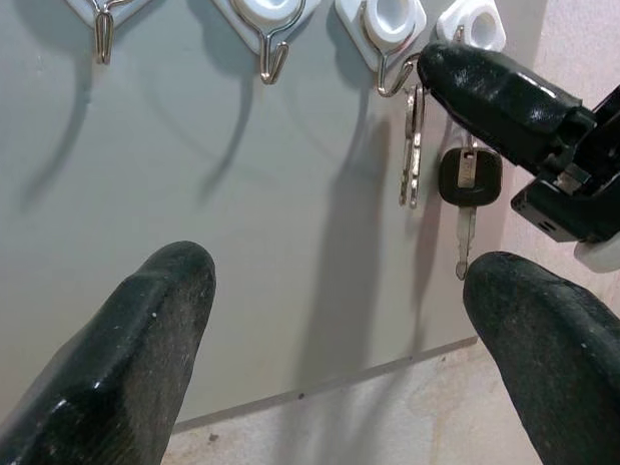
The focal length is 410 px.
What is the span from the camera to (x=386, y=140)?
0.694 feet

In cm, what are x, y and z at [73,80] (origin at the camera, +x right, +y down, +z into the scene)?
(-8.2, -5.3, 14.1)

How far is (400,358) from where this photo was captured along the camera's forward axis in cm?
26.3

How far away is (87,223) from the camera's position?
0.505ft

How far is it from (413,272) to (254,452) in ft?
0.45

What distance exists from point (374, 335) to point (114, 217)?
15.9 centimetres

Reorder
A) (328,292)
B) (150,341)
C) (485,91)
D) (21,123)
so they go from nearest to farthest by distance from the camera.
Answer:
(150,341) < (21,123) < (485,91) < (328,292)

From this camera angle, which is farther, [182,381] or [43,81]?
[43,81]

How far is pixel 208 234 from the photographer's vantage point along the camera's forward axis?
0.583 feet

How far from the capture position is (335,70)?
18.8 centimetres

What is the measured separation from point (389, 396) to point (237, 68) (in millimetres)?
219

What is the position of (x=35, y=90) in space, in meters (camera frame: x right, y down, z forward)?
(-0.092, -0.048, 0.136)

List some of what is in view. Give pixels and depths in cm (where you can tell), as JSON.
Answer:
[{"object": "black-headed key", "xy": [468, 183], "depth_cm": 22.4}, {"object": "silver keys", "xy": [414, 142]}]

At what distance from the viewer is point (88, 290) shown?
16.0 centimetres

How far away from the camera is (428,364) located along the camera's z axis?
27.9 centimetres

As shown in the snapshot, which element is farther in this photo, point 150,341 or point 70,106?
point 70,106

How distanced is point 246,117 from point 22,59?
7.9cm

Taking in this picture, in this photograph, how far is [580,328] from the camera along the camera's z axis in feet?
0.21
